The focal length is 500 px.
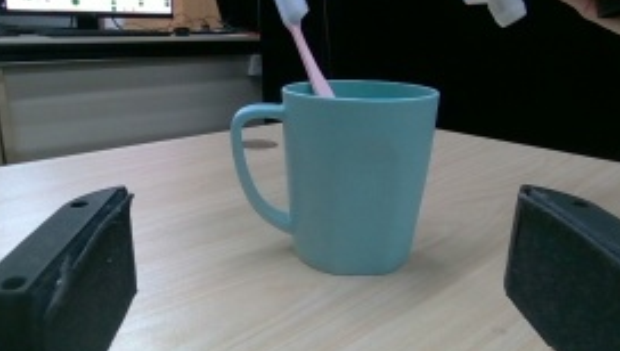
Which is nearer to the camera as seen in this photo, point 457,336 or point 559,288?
point 559,288

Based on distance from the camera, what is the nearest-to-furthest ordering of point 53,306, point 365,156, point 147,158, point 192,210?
point 53,306 < point 365,156 < point 192,210 < point 147,158

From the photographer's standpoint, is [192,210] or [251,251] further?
[192,210]

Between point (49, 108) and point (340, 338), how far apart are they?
1.43 meters

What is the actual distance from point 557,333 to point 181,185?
0.37 meters

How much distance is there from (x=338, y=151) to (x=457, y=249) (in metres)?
0.12

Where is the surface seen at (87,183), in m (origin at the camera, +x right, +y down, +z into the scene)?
(-0.197, 0.007, 0.422)

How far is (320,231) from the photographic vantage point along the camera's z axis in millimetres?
276

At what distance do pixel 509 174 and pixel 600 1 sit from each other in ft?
0.68

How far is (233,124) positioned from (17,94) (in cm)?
130.8

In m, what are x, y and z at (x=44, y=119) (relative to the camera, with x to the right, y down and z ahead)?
(-0.777, -0.163, 1.386)

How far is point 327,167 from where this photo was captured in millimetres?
260

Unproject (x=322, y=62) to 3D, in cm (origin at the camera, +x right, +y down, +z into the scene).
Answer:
(3.6, -36.9, 163.9)

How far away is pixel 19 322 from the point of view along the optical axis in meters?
0.06

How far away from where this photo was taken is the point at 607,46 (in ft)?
3.56

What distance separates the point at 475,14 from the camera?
1319 mm

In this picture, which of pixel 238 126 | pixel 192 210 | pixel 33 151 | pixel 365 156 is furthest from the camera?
pixel 33 151

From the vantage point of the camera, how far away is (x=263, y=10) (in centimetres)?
144.0

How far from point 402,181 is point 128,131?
1480mm

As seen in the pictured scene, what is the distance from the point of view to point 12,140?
1.33m

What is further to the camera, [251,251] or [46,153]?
[46,153]

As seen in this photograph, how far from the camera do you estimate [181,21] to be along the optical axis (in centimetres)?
207.7

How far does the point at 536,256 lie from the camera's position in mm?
95
